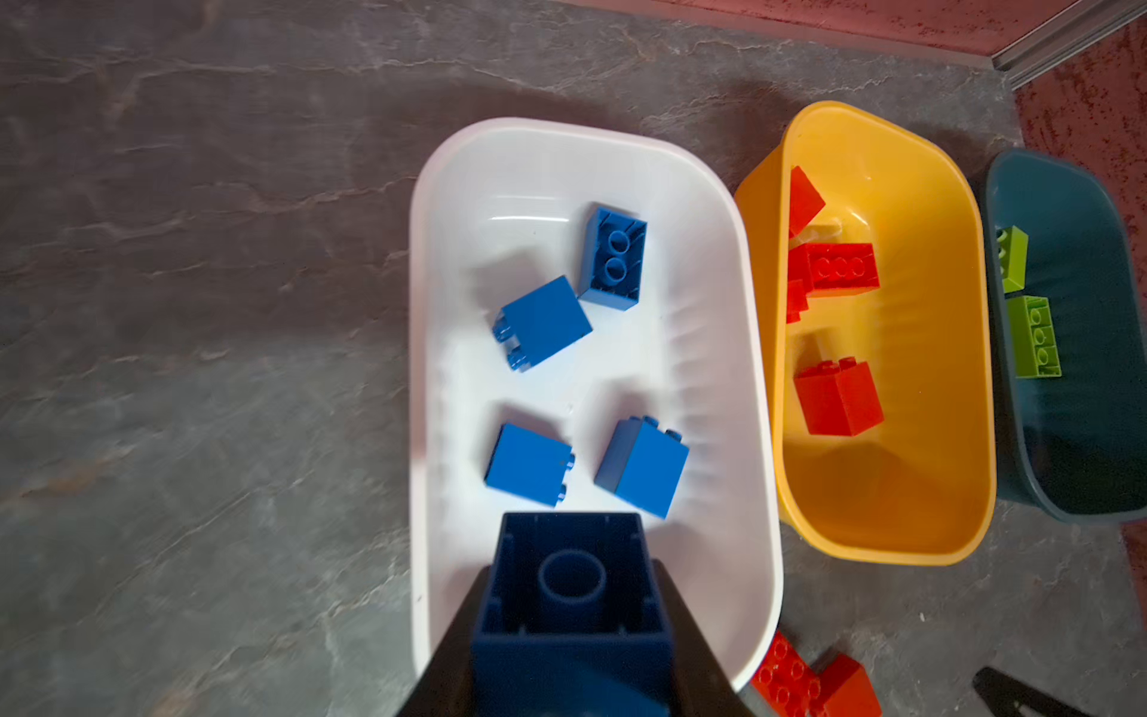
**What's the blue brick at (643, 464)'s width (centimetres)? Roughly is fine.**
4cm

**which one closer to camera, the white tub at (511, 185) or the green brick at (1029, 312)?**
the white tub

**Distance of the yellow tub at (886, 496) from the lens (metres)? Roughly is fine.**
0.28m

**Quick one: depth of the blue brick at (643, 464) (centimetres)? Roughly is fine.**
21cm

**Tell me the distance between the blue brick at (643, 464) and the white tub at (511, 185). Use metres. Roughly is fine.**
0.15m

